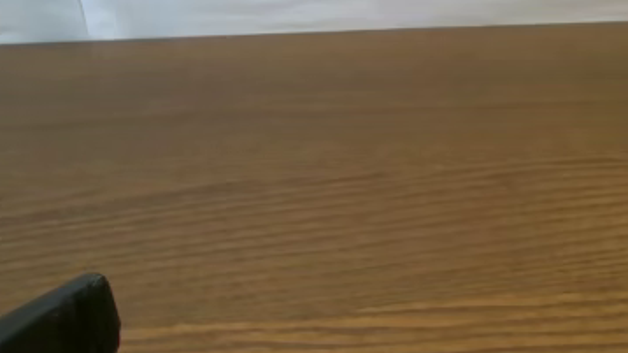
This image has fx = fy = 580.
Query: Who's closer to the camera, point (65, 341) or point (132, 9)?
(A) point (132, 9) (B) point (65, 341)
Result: B
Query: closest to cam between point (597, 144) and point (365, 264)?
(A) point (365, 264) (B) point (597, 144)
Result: A
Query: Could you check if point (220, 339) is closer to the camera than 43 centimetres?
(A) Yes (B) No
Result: A
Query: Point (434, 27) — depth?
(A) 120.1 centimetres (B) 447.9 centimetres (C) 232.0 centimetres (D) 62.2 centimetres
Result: D
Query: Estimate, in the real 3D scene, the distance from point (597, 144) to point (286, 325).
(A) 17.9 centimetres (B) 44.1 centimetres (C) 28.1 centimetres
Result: C
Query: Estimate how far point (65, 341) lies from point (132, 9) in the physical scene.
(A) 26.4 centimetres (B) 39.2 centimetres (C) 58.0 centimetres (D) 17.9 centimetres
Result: C
